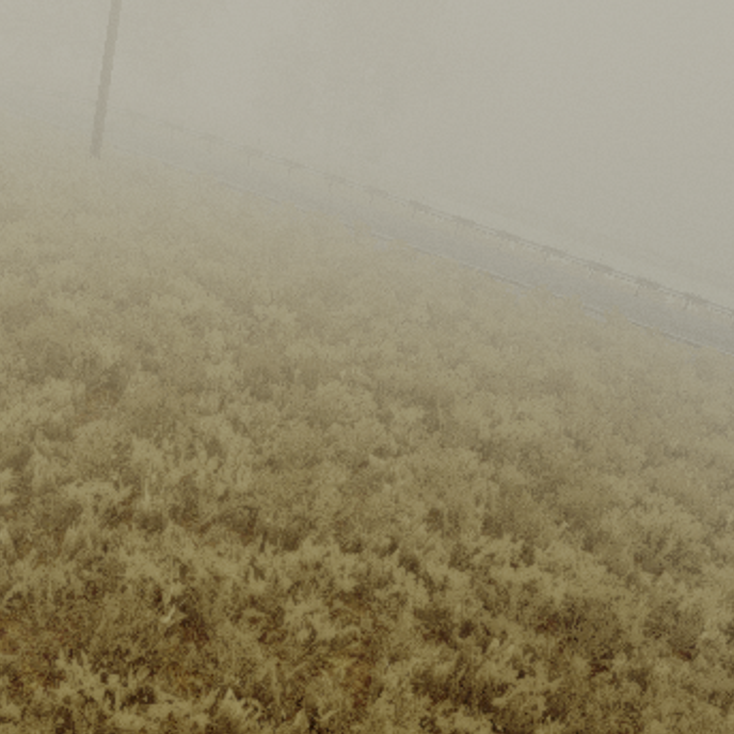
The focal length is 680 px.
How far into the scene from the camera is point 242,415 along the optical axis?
7581 mm

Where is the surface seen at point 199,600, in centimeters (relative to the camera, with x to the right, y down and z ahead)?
(-114, 158, 454)

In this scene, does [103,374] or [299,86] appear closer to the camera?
[103,374]

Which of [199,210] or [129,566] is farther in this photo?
[199,210]

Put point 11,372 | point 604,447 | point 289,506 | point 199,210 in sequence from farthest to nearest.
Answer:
point 199,210
point 604,447
point 11,372
point 289,506

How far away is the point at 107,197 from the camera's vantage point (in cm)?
1551

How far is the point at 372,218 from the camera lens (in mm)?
25731

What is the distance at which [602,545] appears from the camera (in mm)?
7125

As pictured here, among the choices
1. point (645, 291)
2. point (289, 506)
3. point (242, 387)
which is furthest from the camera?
point (645, 291)

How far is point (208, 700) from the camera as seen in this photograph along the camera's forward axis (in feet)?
12.1

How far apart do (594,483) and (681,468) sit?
2.53 meters

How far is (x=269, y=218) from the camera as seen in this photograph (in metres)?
19.5

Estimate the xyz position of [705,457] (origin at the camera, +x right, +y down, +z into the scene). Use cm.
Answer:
(526, 143, 1075)

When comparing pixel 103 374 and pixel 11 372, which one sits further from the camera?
pixel 103 374

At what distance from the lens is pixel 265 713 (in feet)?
13.4

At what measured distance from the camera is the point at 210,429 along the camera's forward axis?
672 cm

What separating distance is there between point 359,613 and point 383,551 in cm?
74
